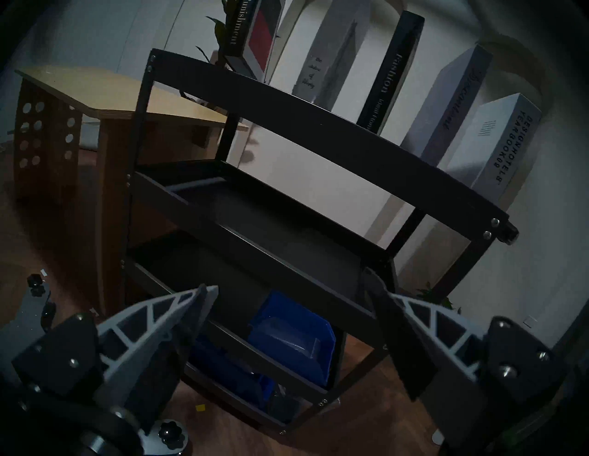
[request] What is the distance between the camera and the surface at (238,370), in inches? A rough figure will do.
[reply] 24 inches
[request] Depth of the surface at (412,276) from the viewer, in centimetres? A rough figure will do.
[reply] 190 centimetres
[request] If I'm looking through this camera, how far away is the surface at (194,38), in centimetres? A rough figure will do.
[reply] 180 centimetres
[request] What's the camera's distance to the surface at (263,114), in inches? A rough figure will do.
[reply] 13 inches
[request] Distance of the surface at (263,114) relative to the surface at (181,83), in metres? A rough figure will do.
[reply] 0.17 metres
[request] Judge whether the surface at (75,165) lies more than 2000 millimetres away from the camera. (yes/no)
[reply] no
